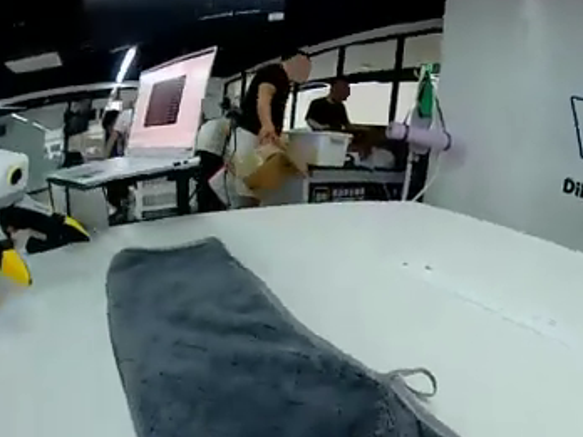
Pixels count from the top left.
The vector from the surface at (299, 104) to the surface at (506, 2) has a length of 3567 mm.
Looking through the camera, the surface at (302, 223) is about 760 mm away.
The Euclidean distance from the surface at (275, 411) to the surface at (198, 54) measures 743 mm.
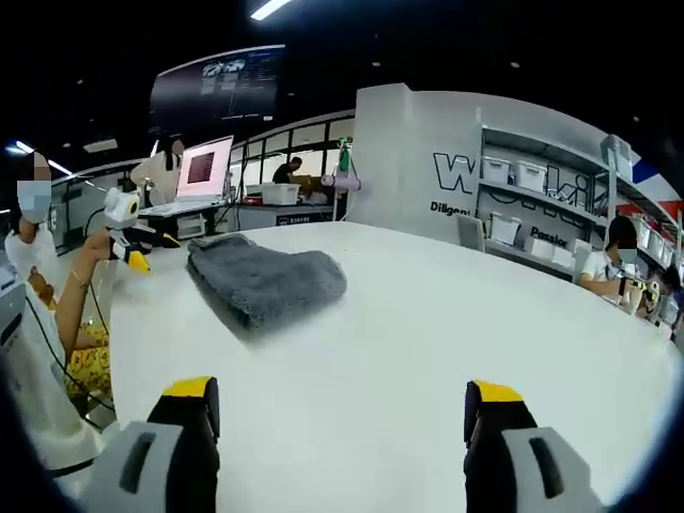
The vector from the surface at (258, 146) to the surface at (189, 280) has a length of 5735 mm.
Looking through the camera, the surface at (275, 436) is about 133 mm away.
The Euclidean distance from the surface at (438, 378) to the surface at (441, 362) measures 30 mm.
